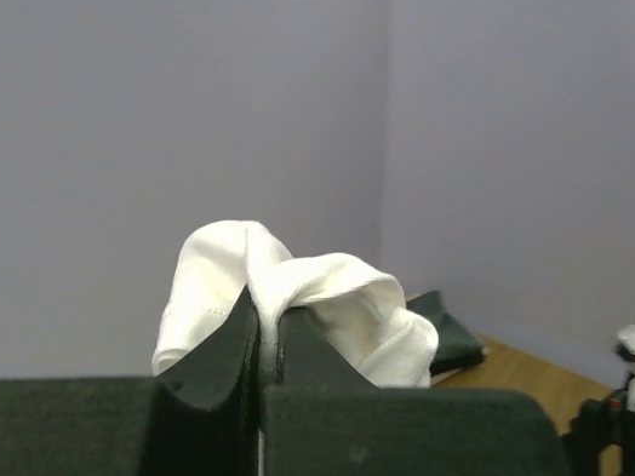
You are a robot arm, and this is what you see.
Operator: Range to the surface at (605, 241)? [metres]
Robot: Looks like 0.834 metres.
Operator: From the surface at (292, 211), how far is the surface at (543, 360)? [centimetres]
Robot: Around 56.6 centimetres.
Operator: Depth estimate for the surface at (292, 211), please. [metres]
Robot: It's 0.797 metres away.
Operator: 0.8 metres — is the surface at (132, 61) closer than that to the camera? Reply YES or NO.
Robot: YES
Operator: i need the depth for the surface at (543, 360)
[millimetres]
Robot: Depth: 928 millimetres.
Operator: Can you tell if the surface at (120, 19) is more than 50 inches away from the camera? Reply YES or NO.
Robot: NO
